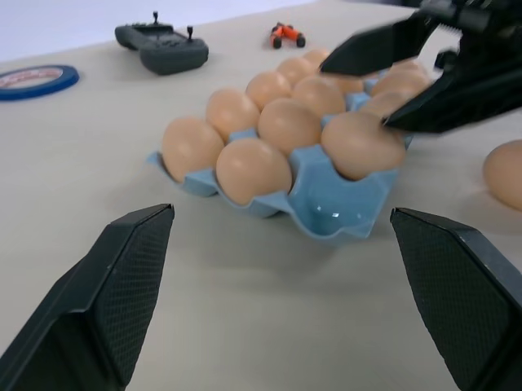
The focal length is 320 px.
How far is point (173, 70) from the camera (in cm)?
39.8
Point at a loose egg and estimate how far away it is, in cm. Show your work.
Location: (503, 173)
Endpoints: (502, 144), (502, 203)
Span in pixels = 203 - 144 = 59 px
Actual span ~ 3.2 cm
Distance from the camera = focal length * actual span / span in pixels = 320 * 3.2 / 59 = 17.4 cm
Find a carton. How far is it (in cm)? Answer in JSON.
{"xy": [326, 220], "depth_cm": 16.4}
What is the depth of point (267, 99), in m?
0.217
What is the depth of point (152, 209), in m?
0.091
